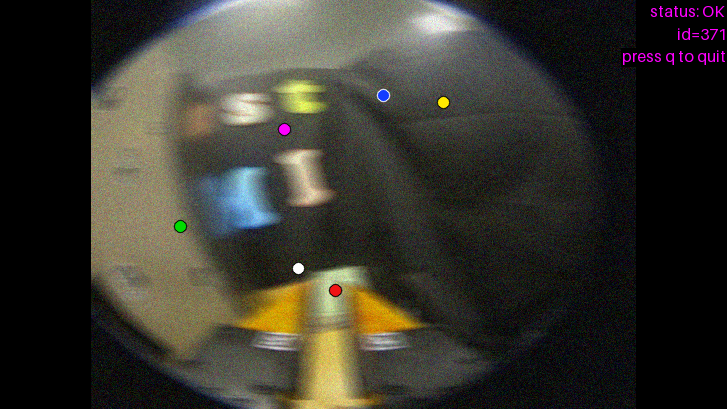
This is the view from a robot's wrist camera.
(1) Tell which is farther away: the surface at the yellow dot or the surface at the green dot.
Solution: The surface at the yellow dot.
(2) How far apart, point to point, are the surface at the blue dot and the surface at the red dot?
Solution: About 949 millimetres.
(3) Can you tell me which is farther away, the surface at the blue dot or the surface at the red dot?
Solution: The surface at the blue dot.
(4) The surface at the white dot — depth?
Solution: About 826 millimetres.
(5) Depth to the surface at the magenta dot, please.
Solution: About 762 millimetres.
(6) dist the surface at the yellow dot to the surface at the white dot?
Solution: About 1083 millimetres.
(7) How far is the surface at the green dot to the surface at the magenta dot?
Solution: About 747 millimetres.
